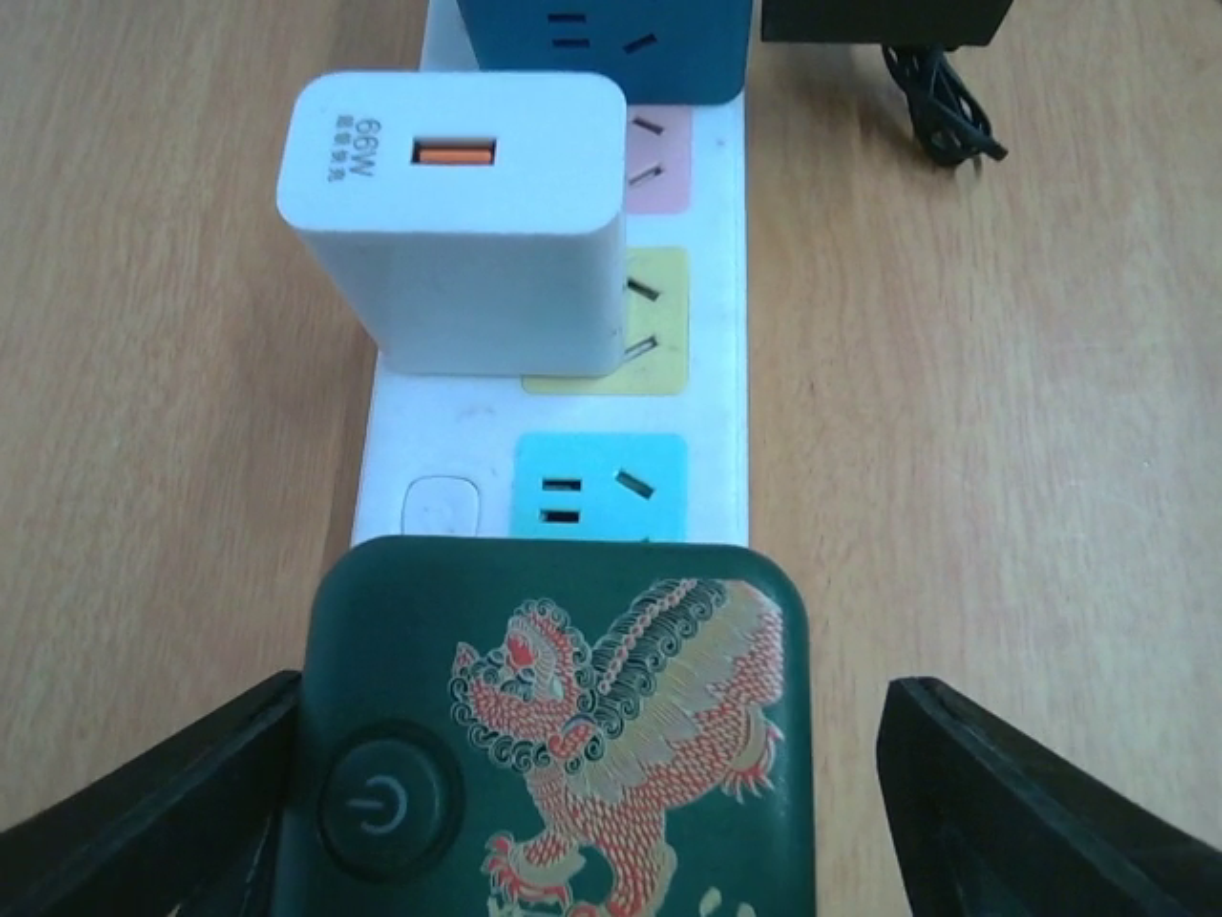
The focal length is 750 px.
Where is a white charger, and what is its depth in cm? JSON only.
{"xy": [459, 211], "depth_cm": 10.5}
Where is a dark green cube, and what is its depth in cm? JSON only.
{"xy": [552, 736], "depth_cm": 7.7}
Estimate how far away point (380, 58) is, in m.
0.22
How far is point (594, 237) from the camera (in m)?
0.10
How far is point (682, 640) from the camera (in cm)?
7.9
